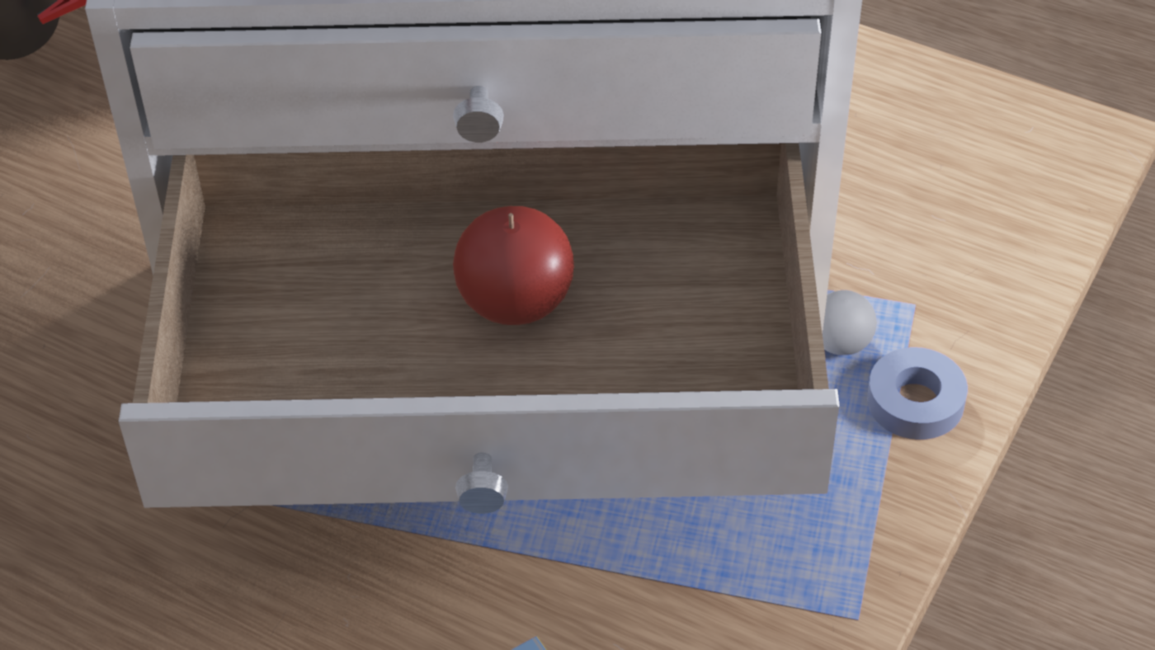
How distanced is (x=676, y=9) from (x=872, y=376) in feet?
1.33

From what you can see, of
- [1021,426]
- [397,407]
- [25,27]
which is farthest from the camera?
[1021,426]

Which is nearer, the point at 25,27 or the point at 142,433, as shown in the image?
the point at 142,433

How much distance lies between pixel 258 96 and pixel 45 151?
1.731 ft

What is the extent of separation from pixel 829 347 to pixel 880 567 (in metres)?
0.17

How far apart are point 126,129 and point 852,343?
0.54m

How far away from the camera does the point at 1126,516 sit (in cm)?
243.2

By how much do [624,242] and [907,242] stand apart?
14.21 inches

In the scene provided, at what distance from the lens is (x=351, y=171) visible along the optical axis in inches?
49.31

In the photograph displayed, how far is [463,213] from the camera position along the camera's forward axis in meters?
1.27

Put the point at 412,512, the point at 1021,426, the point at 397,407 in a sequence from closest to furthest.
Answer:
the point at 397,407
the point at 412,512
the point at 1021,426

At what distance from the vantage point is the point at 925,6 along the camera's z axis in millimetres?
3038

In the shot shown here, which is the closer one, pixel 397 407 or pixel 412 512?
pixel 397 407

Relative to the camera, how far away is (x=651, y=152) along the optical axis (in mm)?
1244

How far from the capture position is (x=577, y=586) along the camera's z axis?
1339mm

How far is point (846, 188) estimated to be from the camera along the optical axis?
1573mm

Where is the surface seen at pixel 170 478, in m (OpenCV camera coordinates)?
(-0.220, 0.083, 1.105)

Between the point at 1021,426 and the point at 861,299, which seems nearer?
the point at 861,299

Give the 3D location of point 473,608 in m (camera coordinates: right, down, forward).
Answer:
(-0.068, 0.184, 1.329)

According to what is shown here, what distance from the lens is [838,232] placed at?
1.54 m

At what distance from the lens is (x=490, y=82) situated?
1.14 m

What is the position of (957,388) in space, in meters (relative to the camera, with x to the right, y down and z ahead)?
(0.263, 0.044, 1.417)

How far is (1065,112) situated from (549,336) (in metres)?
0.61
